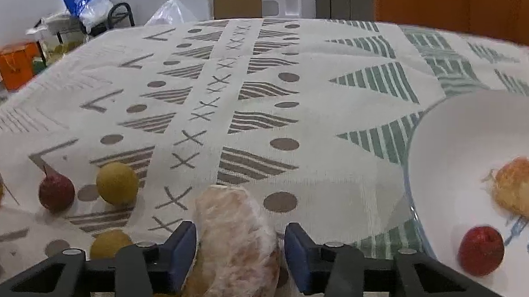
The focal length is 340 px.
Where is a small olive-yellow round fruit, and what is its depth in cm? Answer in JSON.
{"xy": [116, 182], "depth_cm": 19.0}
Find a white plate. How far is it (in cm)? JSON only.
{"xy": [469, 135], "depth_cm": 17.7}
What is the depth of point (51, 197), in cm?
19.2
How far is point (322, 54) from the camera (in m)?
0.324
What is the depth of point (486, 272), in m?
0.120
